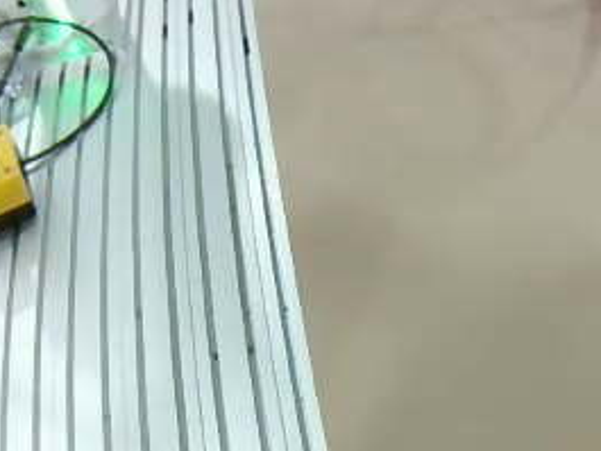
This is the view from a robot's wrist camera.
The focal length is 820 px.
**Depth reading at the surface at (364, 189)? Tell me briefly.**
Close to 533 mm.

**Give the 3D distance separating the surface at (427, 259) and the surface at (39, 241). Tell me briefly.**
Approximately 414 mm.

**In terms of distance to the camera, which is greater: the surface at (218, 12) or the surface at (427, 259)? Tell me briefly.**
The surface at (218, 12) is the more distant one.

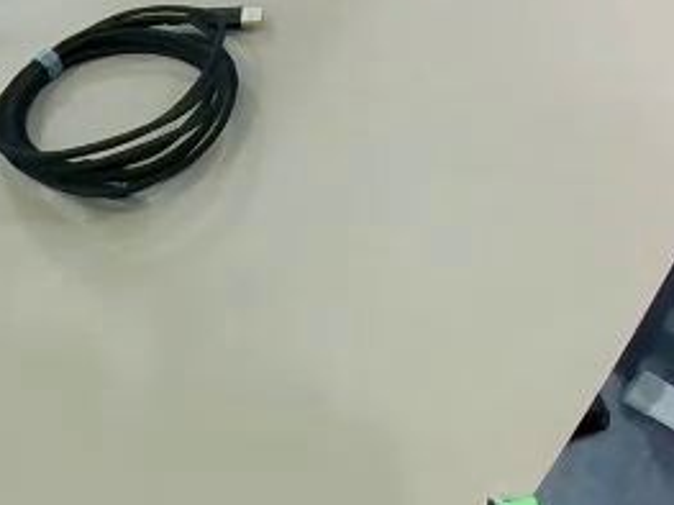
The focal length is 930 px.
**Depth reading at the surface at (73, 144)? Tell me briefly.**
Close to 492 mm.

**Give the 3D distance separating the surface at (390, 378) and the surface at (285, 96). Tell me briefly.**
Approximately 182 mm.

**In terms of distance to the camera, which is greater: the surface at (285, 96) or the surface at (562, 442)? Tell me briefly.**
The surface at (285, 96) is the more distant one.

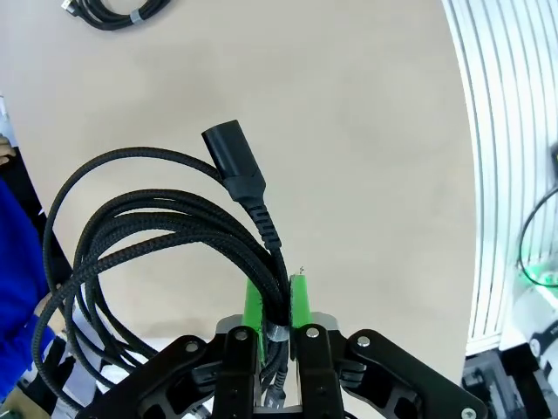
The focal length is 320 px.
**Depth reading at the surface at (76, 394)? Tell me briefly.**
Close to 2489 mm.

**Give the 3D distance separating the surface at (76, 394) and the surface at (333, 17). Tell me briefly.**
Approximately 3782 mm.

**In terms of distance to the camera, which is greater: the surface at (146, 316) or the surface at (366, 278)? Tell me briefly.**
The surface at (146, 316) is the more distant one.

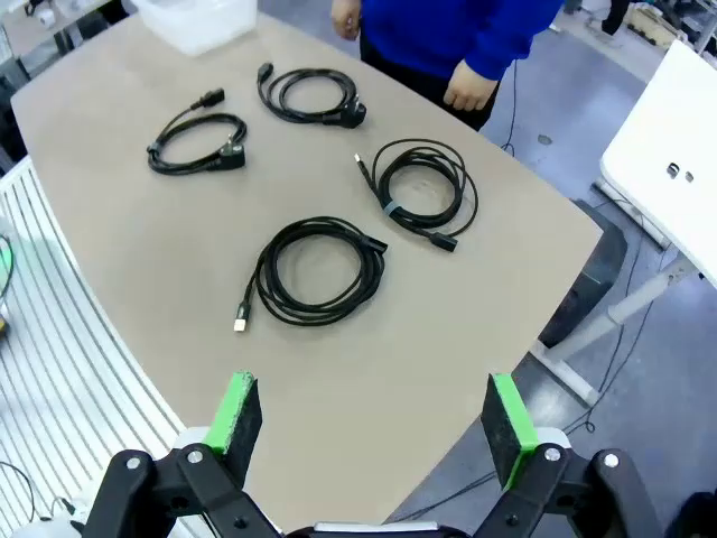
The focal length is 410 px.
**Depth reading at the surface at (567, 343)? Tell me briefly.**
Close to 1182 mm.

**Give the 3D distance separating the surface at (484, 63) and the surface at (567, 343). Tell me briefly.**
Approximately 910 mm.

**In terms of distance to the camera, which is greater: the surface at (453, 457) or the surface at (558, 91)? Tell me briefly.**
The surface at (558, 91) is the more distant one.

